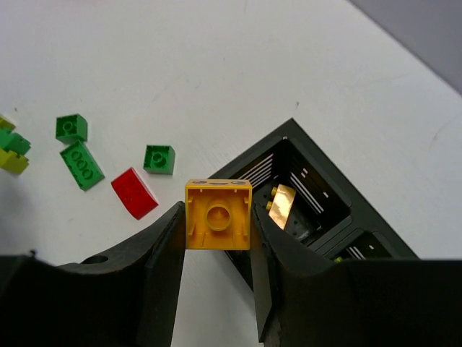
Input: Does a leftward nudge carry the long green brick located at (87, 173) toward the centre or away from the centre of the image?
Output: Away from the centre.
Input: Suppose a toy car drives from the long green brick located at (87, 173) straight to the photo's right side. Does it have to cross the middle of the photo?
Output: Yes.
